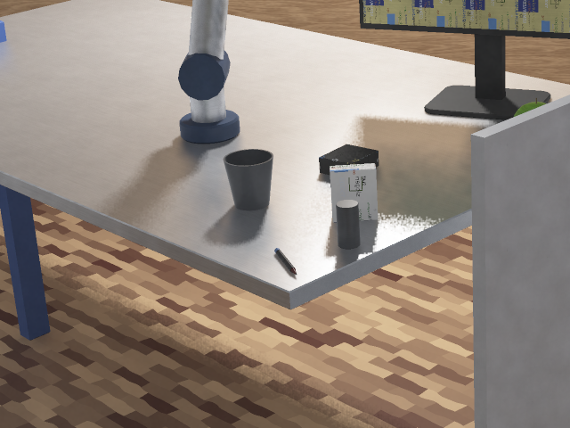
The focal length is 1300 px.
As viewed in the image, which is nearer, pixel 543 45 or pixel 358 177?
pixel 358 177

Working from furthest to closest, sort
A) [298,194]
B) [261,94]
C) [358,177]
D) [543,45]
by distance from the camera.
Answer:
[543,45], [261,94], [298,194], [358,177]

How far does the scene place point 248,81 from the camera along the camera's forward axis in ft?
9.320

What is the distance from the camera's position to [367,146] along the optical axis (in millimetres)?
2397

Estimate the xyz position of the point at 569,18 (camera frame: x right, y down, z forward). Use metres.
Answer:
(0.533, -0.366, 2.439)

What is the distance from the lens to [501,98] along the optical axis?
101.09 inches

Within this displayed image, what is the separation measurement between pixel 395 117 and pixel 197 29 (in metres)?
0.429

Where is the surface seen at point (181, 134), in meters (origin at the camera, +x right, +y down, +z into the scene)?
(-0.199, -0.153, 2.501)

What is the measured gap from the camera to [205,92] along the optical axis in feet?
8.000

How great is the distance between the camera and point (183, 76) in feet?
7.971

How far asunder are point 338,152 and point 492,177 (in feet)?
2.653

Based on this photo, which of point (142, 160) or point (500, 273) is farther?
point (142, 160)

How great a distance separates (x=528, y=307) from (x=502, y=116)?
93.3 cm

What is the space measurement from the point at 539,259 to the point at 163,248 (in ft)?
2.252

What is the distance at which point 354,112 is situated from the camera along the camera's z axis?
101.91 inches

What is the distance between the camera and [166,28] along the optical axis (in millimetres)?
3331

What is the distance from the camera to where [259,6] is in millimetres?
4752
